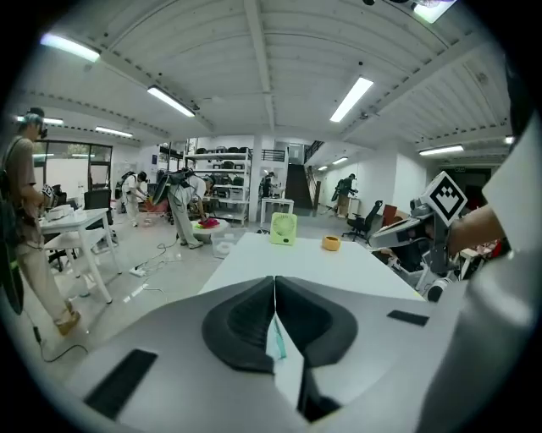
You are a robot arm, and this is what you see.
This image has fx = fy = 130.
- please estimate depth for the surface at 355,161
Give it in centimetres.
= 430.4
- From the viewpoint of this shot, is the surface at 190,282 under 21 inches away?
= no
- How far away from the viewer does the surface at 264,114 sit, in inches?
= 103.1
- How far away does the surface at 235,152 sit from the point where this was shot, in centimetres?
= 313.5
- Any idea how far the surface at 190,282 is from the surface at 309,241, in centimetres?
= 135.2
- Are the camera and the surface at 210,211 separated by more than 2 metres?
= yes
